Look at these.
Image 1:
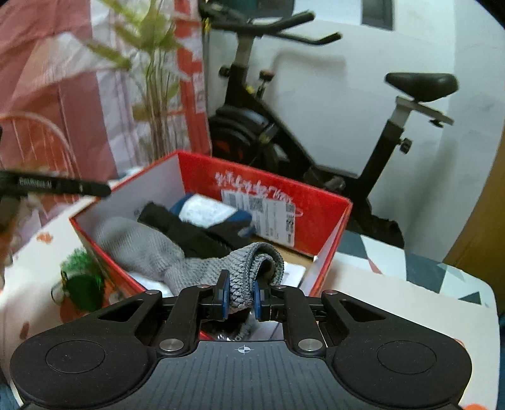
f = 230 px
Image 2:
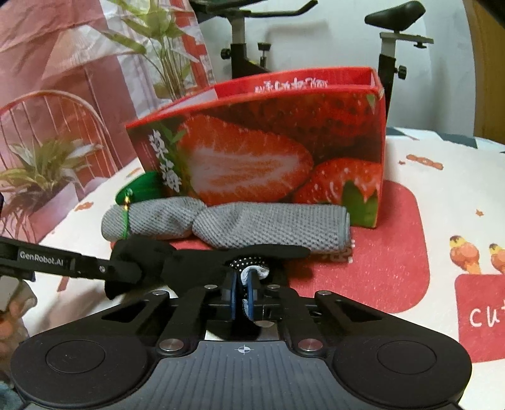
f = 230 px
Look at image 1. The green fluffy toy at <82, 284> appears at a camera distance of 27.5 centimeters.
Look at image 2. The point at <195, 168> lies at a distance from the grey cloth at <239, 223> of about 9.5 centimeters.
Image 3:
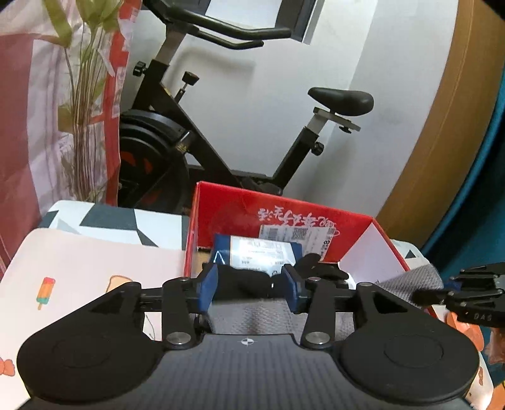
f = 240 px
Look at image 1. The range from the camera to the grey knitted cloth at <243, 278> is 12.6 centimeters.
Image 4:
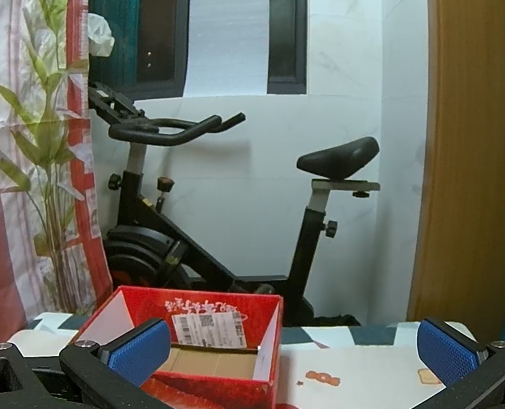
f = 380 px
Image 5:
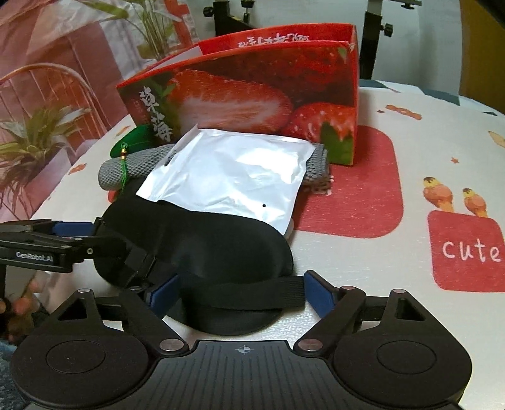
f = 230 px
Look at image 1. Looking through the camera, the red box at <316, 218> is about 31.4 centimeters away.
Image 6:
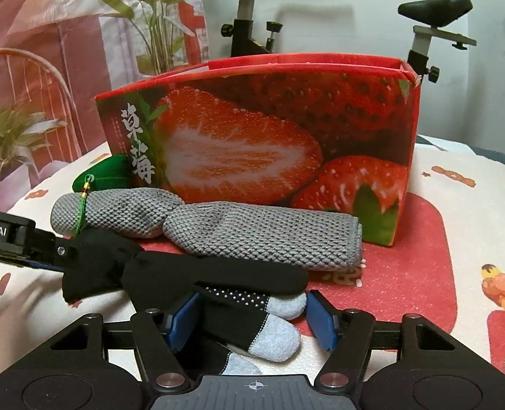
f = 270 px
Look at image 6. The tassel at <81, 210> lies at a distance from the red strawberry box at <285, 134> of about 18.8 centimeters.
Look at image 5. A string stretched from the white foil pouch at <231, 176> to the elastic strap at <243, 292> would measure 10.4 centimeters.
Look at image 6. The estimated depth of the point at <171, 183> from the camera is 27.3 centimeters.
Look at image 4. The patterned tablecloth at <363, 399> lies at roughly 53.5 centimeters from the camera.
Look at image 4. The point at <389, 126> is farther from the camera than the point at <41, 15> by 46.2 centimeters.
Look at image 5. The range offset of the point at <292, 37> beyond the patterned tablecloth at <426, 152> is 9.6 centimeters.
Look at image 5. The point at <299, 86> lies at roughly 17.9 centimeters from the camera.
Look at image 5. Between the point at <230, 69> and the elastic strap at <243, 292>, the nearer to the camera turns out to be the elastic strap at <243, 292>.
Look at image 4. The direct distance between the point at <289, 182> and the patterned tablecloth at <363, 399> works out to 95.7 centimeters.
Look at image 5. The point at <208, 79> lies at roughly 20.9 centimeters from the camera.
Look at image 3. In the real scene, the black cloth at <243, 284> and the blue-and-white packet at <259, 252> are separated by 7.5 centimeters, point to point.
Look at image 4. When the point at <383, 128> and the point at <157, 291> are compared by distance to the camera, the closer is the point at <157, 291>.
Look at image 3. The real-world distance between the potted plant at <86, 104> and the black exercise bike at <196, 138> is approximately 43.6 centimeters.
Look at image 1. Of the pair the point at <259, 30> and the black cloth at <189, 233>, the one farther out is the point at <259, 30>.
